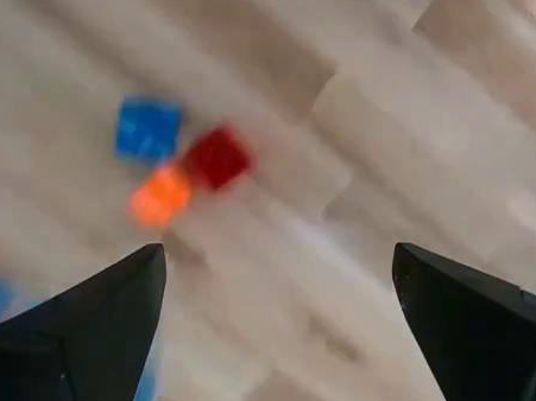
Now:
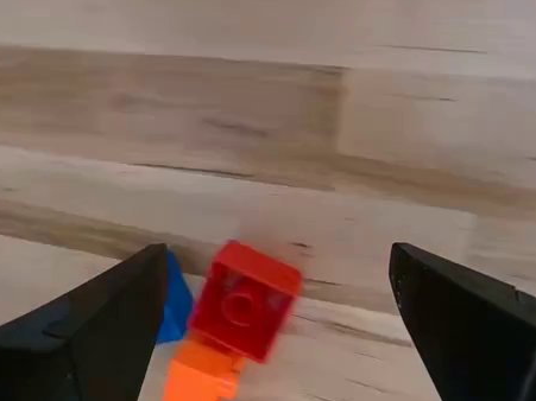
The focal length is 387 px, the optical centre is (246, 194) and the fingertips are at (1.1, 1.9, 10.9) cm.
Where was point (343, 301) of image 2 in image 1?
[266, 187]
